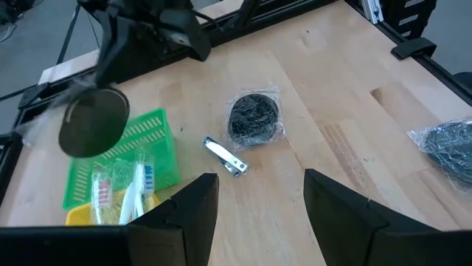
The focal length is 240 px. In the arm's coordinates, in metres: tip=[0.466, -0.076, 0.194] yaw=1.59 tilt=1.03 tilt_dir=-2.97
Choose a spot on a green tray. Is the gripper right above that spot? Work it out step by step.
Green tray: at (146, 132)
Spot straight below the gripper: (290, 260)
Error right in the picture ~ -0.198 m
Error up in the picture ~ 0.181 m
Picture right, in the arm's axes = (cos(yaw), sin(yaw)) = (cos(1.59), sin(1.59)) = (-0.019, 1.000)
Picture up, in the arm's axes = (-sin(yaw), cos(yaw)) = (-1.000, -0.019)
Move = error right * picture right + error up * picture up = -0.198 * (-0.019, 1.000) + 0.181 * (-1.000, -0.019) = (-0.177, -0.201) m
Goal = tip + move = (0.466, -0.076) + (-0.177, -0.201) = (0.289, -0.277) m
Distance to move = sqrt((-0.177)**2 + (-0.201)**2) = 0.268 m
Lined up (within 0.02 m)? 0.268 >= 0.02, so no
